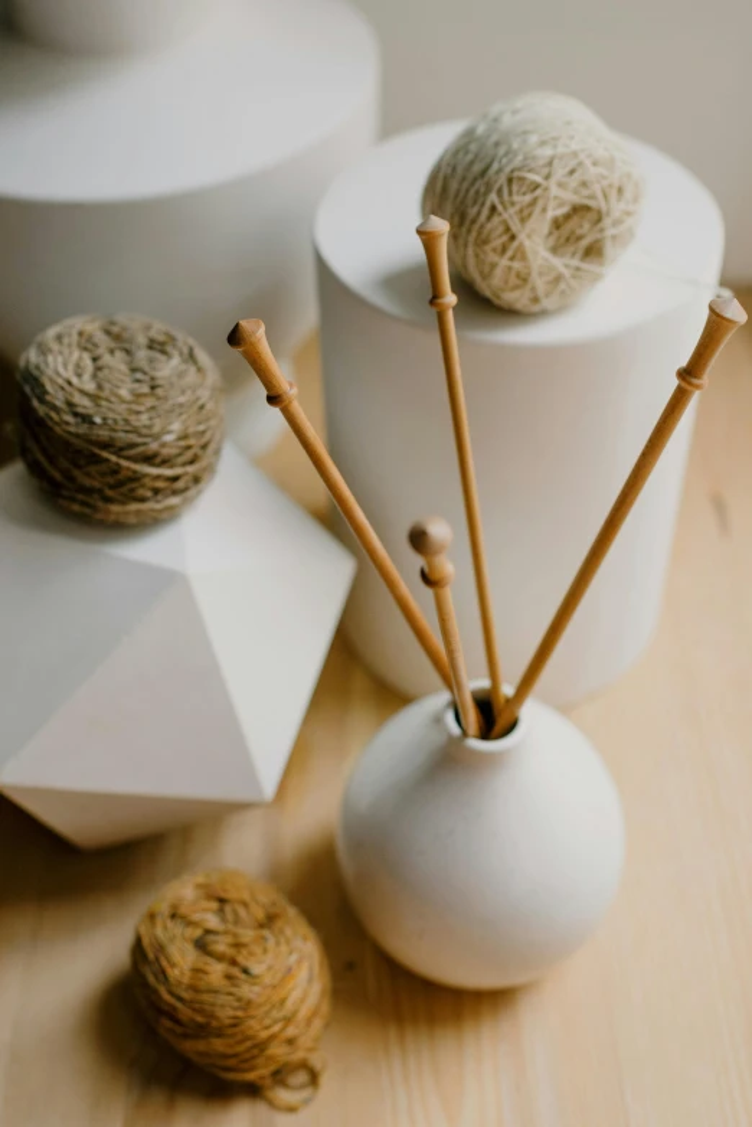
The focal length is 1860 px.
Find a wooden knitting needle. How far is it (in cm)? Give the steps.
Location: (461, 435)
Opposite edges: (431, 215), (496, 712)
Size in the image = √((496 - 431)² + (712 - 215)²) = 501 px
Real size ≈ 15.5 cm
Distance from the camera = focal length × real size / size in the image = 1860 × 15.5 / 501 = 57.5 cm
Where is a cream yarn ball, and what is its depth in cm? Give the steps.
Location: (535, 201)
Opposite edges: (509, 307), (561, 94)
Size in the image = √((561 - 509)² + (307 - 94)²) = 219 px
Real size ≈ 8.0 cm
Distance from the camera = focal length × real size / size in the image = 1860 × 8.0 / 219 = 67.9 cm
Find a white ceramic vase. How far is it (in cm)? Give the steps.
Location: (479, 843)
Opposite edges: (343, 814), (620, 872)
Size in the image = √((620 - 343)² + (872 - 814)²) = 283 px
Real size ≈ 10.3 cm
Distance from the camera = focal length × real size / size in the image = 1860 × 10.3 / 283 = 67.7 cm
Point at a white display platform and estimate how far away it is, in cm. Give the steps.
Location: (519, 417)
Opposite edges: (463, 123), (545, 698)
Size in the image = √((545 - 463)² + (698 - 123)²) = 581 px
Real size ≈ 23.0 cm
Distance from the camera = focal length × real size / size in the image = 1860 × 23.0 / 581 = 73.6 cm
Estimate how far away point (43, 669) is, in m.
0.71
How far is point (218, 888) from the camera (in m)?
0.71
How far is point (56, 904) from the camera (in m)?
0.76
